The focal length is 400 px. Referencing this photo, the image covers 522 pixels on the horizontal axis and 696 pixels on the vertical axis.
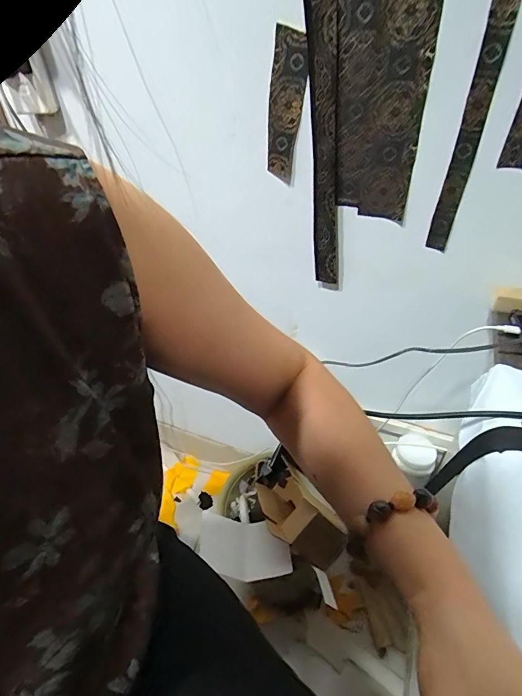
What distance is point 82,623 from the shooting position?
0.722ft

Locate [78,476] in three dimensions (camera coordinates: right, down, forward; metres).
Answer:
(-0.099, 0.070, 0.215)

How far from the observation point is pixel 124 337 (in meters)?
0.221

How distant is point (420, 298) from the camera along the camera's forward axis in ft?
1.932

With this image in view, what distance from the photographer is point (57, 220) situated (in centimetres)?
19.0

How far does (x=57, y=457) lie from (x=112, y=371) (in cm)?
5.2

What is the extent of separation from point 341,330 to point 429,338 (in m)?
0.145

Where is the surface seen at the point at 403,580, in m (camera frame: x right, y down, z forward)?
(0.089, 0.146, 0.247)

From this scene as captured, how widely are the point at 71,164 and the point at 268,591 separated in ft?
3.218

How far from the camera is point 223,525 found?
2.515ft

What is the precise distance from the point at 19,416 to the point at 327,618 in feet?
3.034

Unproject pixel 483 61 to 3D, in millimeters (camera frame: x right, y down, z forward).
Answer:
(242, -313, 431)

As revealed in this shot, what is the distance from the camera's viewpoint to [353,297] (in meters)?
0.646

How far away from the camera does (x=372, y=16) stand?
0.441 metres

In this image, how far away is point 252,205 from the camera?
0.662 metres

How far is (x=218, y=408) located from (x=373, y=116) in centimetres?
74.0

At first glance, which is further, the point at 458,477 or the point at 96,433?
the point at 458,477

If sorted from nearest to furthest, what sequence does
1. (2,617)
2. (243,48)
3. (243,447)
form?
(2,617)
(243,48)
(243,447)

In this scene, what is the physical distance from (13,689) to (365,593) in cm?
85.5

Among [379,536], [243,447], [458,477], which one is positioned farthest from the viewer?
[243,447]

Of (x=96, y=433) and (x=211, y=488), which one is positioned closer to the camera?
(x=96, y=433)

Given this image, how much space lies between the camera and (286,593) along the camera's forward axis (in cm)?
90.8

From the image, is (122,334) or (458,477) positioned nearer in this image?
(122,334)
